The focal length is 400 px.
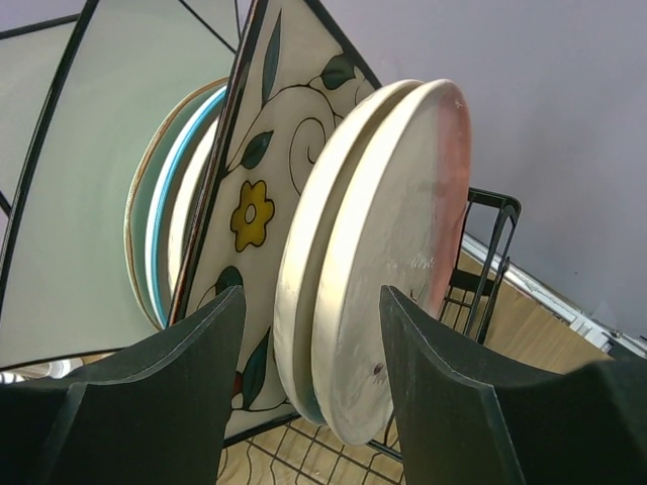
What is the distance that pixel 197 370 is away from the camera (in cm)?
9.7

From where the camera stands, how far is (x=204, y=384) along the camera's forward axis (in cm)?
10.2

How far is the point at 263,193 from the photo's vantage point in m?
0.188

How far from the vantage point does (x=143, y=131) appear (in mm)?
232

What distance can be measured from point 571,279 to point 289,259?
47.6 cm

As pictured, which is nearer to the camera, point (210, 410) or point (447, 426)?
point (447, 426)

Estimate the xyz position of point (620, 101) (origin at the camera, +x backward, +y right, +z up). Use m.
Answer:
(-0.319, 0.239, 0.117)

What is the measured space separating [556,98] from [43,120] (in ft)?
1.281

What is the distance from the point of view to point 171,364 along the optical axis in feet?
0.267

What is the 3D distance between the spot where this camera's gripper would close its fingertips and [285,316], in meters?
0.021

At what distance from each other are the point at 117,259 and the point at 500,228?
0.247 metres

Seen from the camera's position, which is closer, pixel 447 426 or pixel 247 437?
pixel 447 426

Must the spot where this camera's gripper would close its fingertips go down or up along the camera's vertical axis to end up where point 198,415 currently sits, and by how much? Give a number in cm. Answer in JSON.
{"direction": "down", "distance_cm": 2.3}

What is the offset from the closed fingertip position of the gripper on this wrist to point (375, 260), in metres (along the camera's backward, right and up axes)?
(-0.023, 0.027, 0.013)

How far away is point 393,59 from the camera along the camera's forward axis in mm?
473

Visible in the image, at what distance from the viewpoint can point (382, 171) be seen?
0.495ft

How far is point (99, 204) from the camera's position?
0.723ft

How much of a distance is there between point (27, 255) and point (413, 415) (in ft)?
0.640

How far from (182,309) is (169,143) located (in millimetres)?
101

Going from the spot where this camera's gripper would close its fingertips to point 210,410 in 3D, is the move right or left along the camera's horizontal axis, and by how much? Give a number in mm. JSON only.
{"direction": "left", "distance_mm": 25}

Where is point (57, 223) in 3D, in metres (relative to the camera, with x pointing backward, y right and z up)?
(-0.201, -0.138, 0.011)

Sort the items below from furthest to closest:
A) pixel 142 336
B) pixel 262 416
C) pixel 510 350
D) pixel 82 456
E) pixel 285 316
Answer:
pixel 510 350 > pixel 142 336 > pixel 262 416 > pixel 285 316 > pixel 82 456

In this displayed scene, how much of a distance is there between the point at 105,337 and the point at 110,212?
0.076 metres

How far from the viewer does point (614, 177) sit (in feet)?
1.208

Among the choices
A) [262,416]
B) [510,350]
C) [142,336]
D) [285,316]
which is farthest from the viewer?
[510,350]

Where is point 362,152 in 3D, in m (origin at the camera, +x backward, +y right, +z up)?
(-0.165, 0.015, 0.038)

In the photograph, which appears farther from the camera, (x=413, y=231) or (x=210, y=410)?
(x=413, y=231)
